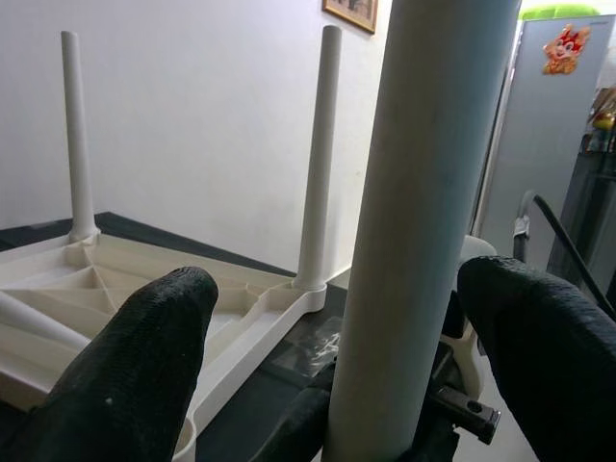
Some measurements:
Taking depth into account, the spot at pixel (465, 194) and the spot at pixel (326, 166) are 42.5 centimeters apart.
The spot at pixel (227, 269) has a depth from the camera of 56.4 centimeters.
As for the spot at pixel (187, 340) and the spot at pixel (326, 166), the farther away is the spot at pixel (326, 166).
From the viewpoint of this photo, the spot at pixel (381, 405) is 9.3 centimeters away.
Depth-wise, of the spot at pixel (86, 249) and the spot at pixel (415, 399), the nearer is the spot at pixel (415, 399).
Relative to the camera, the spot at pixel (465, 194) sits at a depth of 8.0 centimeters.
